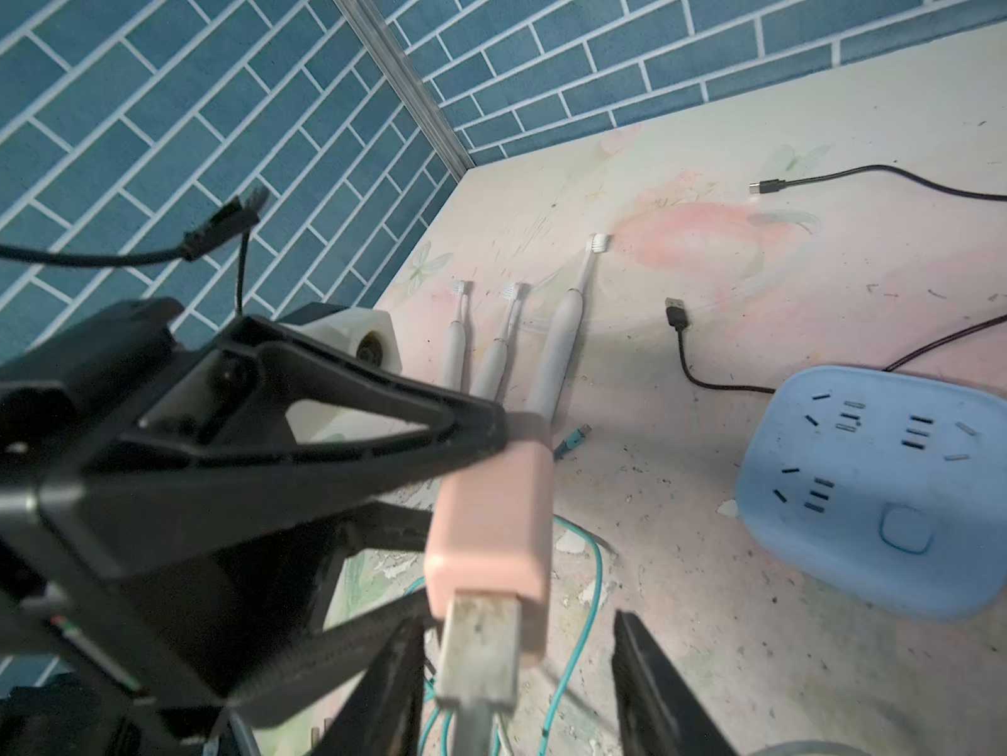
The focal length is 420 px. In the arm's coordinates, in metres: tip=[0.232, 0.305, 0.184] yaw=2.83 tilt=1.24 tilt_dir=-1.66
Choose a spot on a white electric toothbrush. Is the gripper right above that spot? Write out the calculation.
White electric toothbrush: at (564, 324)
Spot straight below the gripper: (511, 634)
Error right in the picture ~ -0.041 m (measured in the arm's xy plane; from this camera angle, the point appears right of the landing spot)
Error up in the picture ~ 0.270 m
Picture right, in the arm's axes = (cos(yaw), sin(yaw)) = (cos(2.83), sin(2.83)) = (-0.952, 0.307)
Picture up, in the arm's axes = (-sin(yaw), cos(yaw)) = (-0.307, -0.952)
Move = error right * picture right + error up * picture up = -0.041 * (-0.952, 0.307) + 0.270 * (-0.307, -0.952) = (-0.044, -0.270) m
New position = tip + move = (0.232, 0.305) + (-0.044, -0.270) = (0.188, 0.035) m
Distance to move = sqrt((-0.044)**2 + (-0.270)**2) = 0.274 m
Lined up (within 0.02 m)? 0.274 >= 0.02, so no
